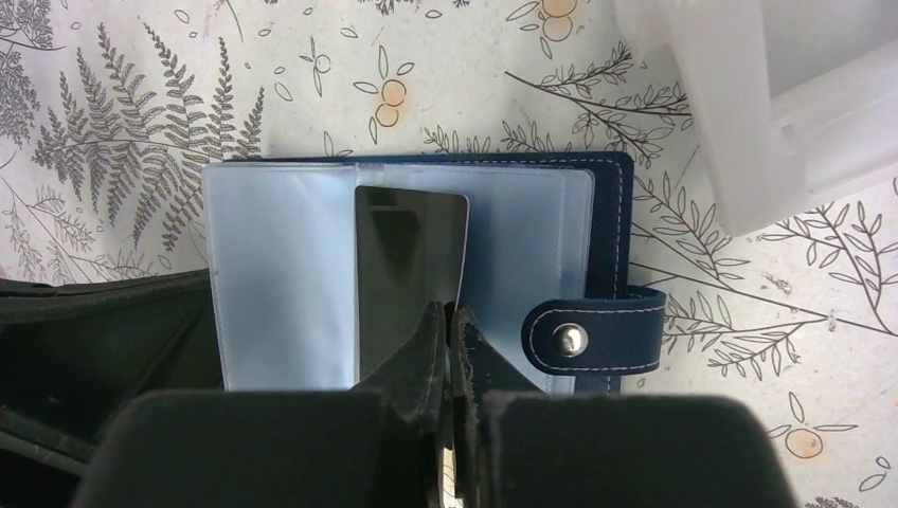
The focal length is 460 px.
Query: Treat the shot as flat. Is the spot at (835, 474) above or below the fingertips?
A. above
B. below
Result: B.
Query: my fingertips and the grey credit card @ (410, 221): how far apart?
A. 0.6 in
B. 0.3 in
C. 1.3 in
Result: C.
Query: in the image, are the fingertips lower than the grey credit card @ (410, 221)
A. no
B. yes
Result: B.
